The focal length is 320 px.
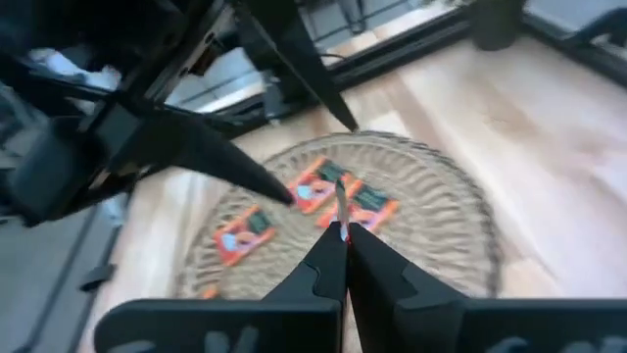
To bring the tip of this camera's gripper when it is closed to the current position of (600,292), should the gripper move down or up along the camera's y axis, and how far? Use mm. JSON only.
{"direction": "down", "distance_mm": 71}

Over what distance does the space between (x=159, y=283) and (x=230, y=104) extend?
1.258ft

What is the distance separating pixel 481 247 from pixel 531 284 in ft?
0.15

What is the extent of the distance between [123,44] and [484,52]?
0.52 m

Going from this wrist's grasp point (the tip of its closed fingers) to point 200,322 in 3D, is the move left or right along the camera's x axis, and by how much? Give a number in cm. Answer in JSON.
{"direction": "left", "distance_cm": 2.4}

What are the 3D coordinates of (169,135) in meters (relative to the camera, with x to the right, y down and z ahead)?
(-0.062, -0.018, 0.136)

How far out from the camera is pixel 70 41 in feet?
0.38

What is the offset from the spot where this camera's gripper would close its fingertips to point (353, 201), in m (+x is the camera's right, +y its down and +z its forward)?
(0.036, 0.010, 0.273)

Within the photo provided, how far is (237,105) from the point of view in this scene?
0.64 metres

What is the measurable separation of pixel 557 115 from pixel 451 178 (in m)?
0.15

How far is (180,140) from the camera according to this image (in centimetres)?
14.0

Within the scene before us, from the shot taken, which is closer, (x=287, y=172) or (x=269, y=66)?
(x=287, y=172)

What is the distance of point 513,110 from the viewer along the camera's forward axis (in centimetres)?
39.2

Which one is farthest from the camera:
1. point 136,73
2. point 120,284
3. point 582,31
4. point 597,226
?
point 120,284

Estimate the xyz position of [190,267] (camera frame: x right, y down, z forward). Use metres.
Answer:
(-0.163, 0.118, 0.418)

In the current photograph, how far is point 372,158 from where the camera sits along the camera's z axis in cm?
42.2

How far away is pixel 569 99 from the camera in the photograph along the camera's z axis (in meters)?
0.37

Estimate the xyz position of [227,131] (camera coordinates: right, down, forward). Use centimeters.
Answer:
(-16.0, -8.5, 58.9)

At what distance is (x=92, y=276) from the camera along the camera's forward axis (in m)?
0.48

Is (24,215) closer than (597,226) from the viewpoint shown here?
Yes

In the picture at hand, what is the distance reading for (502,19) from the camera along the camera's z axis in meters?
0.44

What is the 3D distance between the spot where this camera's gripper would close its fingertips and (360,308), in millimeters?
30

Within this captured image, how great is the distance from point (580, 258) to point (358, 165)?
0.801 feet

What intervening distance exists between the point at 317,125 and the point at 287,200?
0.37 meters

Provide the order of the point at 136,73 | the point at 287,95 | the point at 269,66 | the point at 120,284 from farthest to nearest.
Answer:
the point at 287,95 > the point at 269,66 > the point at 120,284 > the point at 136,73

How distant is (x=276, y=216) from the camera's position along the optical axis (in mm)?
416

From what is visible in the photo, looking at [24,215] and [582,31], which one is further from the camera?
[582,31]
